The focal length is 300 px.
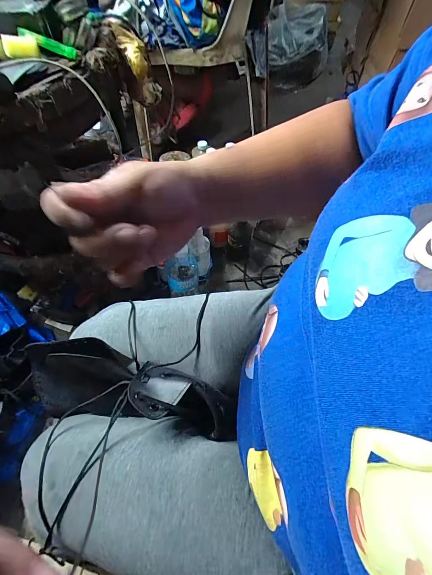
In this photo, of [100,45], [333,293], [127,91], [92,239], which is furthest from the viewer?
[127,91]

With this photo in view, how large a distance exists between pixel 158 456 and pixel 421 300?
25.6 cm

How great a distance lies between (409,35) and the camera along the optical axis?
0.797m

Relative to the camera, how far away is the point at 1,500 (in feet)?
1.866

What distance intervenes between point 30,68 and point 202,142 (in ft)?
2.145

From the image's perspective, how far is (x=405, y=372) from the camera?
118 millimetres

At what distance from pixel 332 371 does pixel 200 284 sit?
742 millimetres

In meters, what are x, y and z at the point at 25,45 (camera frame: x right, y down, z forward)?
(-0.252, -0.322, 0.402)

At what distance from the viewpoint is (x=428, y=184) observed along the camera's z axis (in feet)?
0.463

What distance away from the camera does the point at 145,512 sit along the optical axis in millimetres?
252

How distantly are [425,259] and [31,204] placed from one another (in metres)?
0.715

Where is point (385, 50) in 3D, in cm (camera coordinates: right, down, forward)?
(46.9, -65.5, 83.7)

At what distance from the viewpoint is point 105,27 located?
1.503ft

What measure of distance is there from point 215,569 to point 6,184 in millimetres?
678

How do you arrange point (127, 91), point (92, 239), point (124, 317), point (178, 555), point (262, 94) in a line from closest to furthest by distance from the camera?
1. point (92, 239)
2. point (178, 555)
3. point (124, 317)
4. point (127, 91)
5. point (262, 94)

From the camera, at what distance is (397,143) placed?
15.5cm

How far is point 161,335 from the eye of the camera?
0.342 m

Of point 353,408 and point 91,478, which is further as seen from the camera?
point 91,478

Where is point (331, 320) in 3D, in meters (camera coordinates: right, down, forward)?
(0.058, 0.017, 0.153)

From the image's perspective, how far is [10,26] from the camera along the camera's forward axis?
0.413m

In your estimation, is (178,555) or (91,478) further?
(91,478)

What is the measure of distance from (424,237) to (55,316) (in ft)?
2.825
